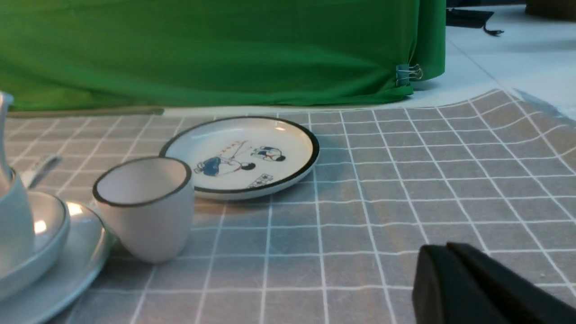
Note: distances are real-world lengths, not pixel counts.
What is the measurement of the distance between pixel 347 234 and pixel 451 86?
1.349 feet

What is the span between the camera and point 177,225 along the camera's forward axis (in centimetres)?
33.5

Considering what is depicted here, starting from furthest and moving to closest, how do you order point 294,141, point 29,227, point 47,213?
point 294,141 > point 47,213 > point 29,227

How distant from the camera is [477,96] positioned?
61.2 cm

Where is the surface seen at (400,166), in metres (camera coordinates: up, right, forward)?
(0.003, 0.122, 0.478)

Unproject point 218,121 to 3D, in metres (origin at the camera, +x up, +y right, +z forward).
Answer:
(0.065, -0.104, 0.551)

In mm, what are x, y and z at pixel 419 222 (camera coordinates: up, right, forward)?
(-51, 119, 394)

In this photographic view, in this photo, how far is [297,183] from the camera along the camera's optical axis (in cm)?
45.6

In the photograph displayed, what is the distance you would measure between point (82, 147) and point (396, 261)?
0.418 m

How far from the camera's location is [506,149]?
19.82 inches

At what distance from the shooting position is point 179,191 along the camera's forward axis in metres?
0.319

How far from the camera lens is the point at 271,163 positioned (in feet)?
1.575

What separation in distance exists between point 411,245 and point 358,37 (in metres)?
0.360

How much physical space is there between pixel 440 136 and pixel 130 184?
0.383 metres

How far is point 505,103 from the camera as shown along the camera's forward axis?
56.7 centimetres

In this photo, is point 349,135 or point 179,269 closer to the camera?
point 179,269

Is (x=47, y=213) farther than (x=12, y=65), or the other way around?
(x=12, y=65)

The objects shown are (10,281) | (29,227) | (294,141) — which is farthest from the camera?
(294,141)

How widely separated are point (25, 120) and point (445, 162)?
59.1cm

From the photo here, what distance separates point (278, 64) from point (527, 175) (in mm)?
375

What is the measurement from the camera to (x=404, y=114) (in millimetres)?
596

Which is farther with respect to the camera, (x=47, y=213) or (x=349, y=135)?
(x=349, y=135)

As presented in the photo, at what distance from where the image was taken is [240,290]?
1.076ft
